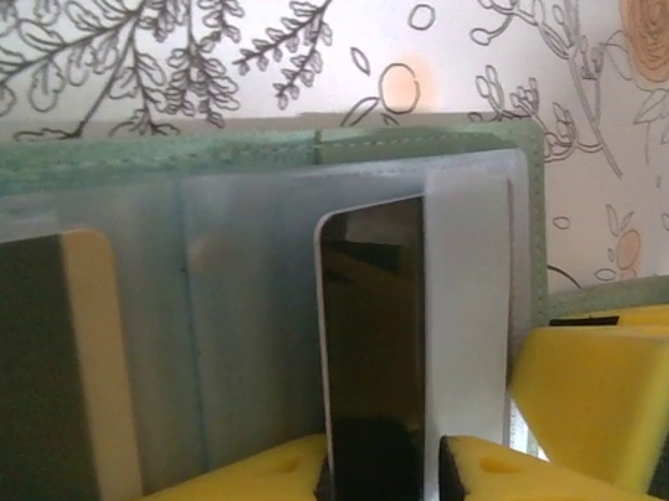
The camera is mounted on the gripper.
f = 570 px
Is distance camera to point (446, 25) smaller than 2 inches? No.
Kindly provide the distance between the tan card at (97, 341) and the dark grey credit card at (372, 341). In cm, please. Estimated: 3.7 centimeters.
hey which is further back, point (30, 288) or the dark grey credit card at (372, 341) It's the dark grey credit card at (372, 341).
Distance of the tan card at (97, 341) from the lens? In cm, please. It's roughly 6.9 centimeters from the lens.
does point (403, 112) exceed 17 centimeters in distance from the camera No.
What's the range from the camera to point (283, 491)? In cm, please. 7.2 centimeters.
